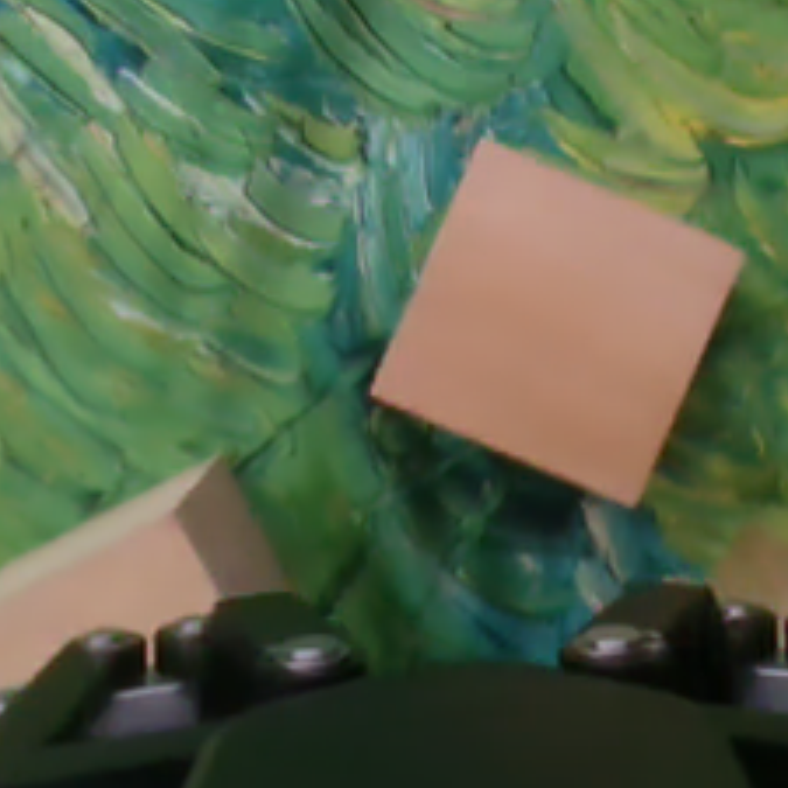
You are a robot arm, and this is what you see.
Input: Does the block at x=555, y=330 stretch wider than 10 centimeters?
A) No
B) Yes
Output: A) No
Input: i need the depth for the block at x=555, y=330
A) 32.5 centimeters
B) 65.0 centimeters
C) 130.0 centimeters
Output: A) 32.5 centimeters
